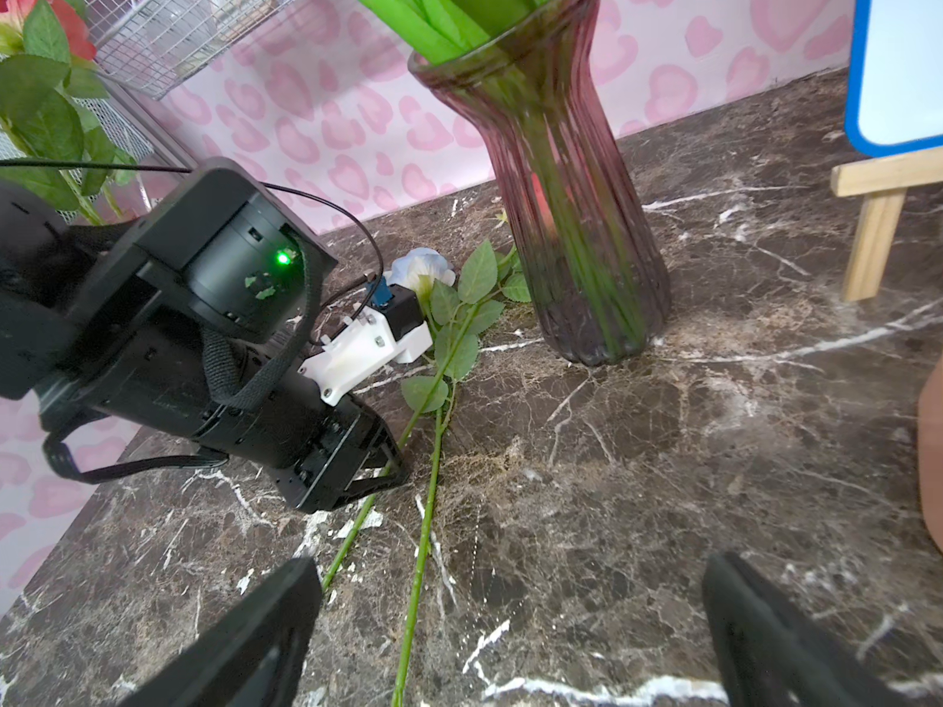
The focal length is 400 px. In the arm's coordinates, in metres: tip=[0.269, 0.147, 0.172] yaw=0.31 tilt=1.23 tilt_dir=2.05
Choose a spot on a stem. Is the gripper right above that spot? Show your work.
Stem: pixel (443, 418)
Where the gripper would land: (640, 664)
Offset right in the image: about -0.134 m
Offset up in the image: about 0.171 m
Image right, in the arm's axes = (cos(yaw), sin(yaw)) = (cos(0.31), sin(0.31)) = (0.952, 0.305)
Image up, in the arm's axes = (-sin(yaw), cos(yaw)) = (-0.305, 0.952)
Move = offset right * image right + offset up * image up = -0.134 * (0.952, 0.305) + 0.171 * (-0.305, 0.952) = (-0.180, 0.122) m
Target = tip + move = (0.269, 0.147) + (-0.180, 0.122) = (0.089, 0.269) m
Distance to move = sqrt((-0.180)^2 + 0.122^2) = 0.217 m
Lined up (within 0.02 m)? 0.217 >= 0.02, so no
